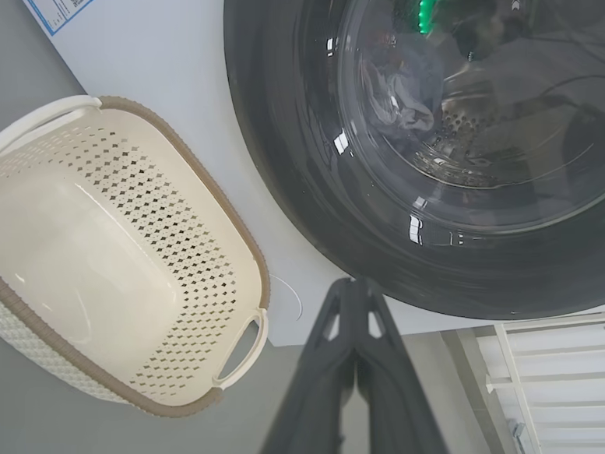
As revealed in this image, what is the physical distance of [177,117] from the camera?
1.516 ft

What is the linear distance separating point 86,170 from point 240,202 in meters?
0.177

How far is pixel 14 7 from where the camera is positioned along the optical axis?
0.467 meters

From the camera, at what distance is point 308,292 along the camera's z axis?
21.84 inches

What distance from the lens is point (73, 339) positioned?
17.76 inches

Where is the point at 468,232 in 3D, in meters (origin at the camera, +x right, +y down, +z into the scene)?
(0.179, 0.007, 0.391)

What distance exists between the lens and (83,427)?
16.94 inches

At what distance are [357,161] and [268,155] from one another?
0.305 feet

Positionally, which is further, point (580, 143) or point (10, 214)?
point (10, 214)

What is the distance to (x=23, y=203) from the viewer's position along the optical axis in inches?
17.44

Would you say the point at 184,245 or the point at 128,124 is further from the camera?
the point at 184,245

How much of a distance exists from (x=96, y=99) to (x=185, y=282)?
0.879 feet

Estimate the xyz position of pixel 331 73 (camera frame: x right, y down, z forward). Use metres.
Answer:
(0.028, -0.149, 0.366)

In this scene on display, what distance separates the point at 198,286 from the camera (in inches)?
21.73

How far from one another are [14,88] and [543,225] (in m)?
0.584

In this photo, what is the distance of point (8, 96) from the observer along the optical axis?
1.458ft

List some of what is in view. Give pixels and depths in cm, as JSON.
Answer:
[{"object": "basket", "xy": [93, 220], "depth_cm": 50.1}]

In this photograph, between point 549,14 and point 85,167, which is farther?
point 85,167
